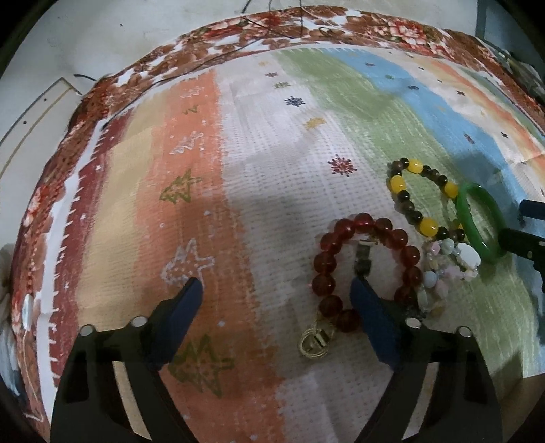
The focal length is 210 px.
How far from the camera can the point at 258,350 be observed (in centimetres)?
9.9

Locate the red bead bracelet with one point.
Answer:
(364, 269)

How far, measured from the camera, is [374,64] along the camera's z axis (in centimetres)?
27.2

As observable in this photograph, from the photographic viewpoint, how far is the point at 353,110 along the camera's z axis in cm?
19.4

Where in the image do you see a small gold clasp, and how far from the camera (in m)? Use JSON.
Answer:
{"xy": [313, 342], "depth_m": 0.098}

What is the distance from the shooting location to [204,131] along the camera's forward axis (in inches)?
7.96

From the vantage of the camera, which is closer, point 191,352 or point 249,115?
point 191,352

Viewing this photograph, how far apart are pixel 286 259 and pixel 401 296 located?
2.87 inches

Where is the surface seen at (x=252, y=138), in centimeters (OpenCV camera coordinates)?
(-2.2, -8.0, 18.3)

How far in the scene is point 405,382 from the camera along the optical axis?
0.038 m

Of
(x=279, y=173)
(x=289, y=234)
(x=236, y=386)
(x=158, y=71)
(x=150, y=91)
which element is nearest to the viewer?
(x=236, y=386)

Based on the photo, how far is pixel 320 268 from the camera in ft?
0.379

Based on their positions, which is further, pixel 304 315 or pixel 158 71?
pixel 158 71

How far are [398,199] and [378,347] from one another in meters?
0.107

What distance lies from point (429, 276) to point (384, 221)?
0.047 m

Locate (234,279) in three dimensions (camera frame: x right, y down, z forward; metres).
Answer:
(-0.025, 0.033, 0.121)

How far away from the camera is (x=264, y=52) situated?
0.335 m

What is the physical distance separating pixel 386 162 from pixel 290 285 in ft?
0.417

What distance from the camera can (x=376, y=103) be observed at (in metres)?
0.199
